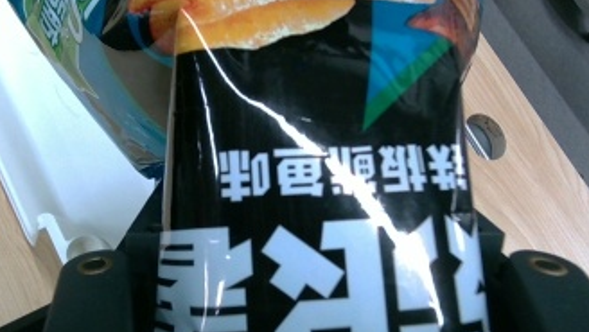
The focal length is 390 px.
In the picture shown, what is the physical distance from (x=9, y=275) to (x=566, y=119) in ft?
5.452

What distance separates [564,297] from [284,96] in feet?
0.182

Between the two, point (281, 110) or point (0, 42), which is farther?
point (0, 42)

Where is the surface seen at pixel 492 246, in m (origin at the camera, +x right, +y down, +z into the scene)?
(0.039, 0.016, 0.081)

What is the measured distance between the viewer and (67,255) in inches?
6.82

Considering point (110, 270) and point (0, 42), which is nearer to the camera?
point (110, 270)

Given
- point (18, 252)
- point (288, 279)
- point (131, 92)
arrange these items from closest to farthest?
point (288, 279) → point (131, 92) → point (18, 252)

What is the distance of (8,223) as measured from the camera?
0.768 ft

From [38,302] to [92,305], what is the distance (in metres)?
0.219

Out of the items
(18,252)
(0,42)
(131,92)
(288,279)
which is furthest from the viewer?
(0,42)

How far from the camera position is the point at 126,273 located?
68 mm

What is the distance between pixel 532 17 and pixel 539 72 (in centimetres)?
25.0

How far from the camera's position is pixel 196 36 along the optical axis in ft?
0.217

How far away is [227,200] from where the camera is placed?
0.205 feet

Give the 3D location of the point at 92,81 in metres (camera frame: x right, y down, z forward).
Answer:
(-0.048, -0.020, 0.090)

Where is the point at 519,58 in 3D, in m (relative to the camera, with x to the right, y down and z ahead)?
(0.796, -0.383, 1.450)

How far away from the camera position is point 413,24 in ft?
0.230

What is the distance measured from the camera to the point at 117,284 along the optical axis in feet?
0.211

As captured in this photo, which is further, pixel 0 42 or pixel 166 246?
pixel 0 42

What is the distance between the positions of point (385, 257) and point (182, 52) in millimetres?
48

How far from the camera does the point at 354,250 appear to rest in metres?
0.063

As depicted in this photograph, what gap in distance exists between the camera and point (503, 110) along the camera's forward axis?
1.403ft

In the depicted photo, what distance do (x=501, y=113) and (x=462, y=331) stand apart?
415 mm
